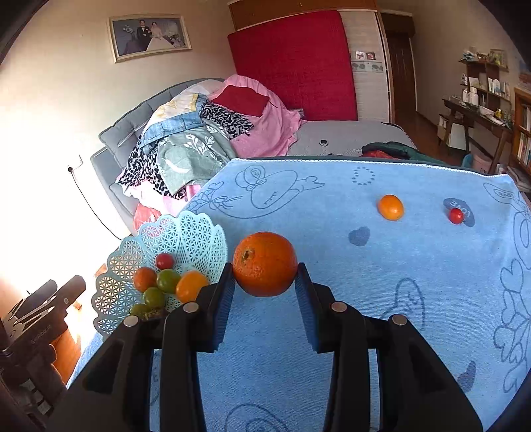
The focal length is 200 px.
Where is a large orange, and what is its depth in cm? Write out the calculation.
Pixel: (264, 261)
Opposite edges: (232, 264), (297, 264)
Span in the image = 297 − 232 = 65 px
True span ≈ 3.5 cm
Depth = focal length × true span / span in the image = 200 × 3.5 / 65 = 10.8 cm
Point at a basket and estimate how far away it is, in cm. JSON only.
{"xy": [196, 243], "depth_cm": 28.5}
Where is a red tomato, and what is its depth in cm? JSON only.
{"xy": [165, 261], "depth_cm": 26.7}
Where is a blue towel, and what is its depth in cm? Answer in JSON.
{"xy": [282, 381], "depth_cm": 14.5}
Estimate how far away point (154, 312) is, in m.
0.201
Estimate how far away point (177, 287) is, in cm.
21.6
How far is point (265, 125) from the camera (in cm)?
137.6
